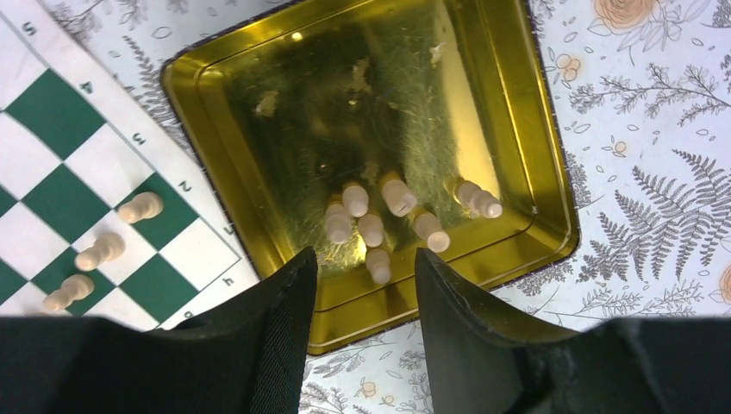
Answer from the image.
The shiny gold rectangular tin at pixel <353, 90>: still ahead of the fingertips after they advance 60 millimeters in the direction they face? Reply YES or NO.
YES.

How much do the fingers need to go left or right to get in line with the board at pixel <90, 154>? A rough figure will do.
164 millimeters left.

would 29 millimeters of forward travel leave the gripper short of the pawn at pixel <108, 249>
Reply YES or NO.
YES.

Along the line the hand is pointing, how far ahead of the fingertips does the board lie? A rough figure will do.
83 millimeters.

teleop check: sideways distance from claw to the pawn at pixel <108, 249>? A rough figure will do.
157 millimeters left.

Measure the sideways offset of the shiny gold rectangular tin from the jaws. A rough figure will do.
8 millimeters left.

